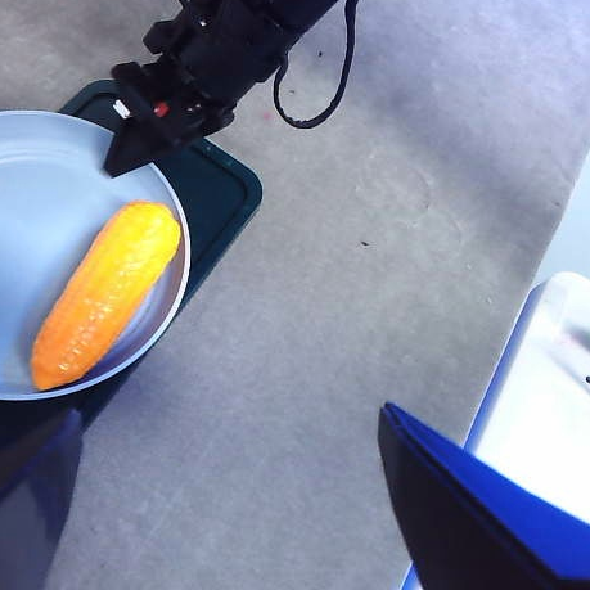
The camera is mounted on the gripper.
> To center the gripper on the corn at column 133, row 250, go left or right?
left
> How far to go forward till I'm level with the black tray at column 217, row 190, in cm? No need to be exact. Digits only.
34
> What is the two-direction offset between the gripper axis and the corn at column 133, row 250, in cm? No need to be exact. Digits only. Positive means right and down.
(-6, 4)
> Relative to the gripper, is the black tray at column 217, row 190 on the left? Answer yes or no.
Yes
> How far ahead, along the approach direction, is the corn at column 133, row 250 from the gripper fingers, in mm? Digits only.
236
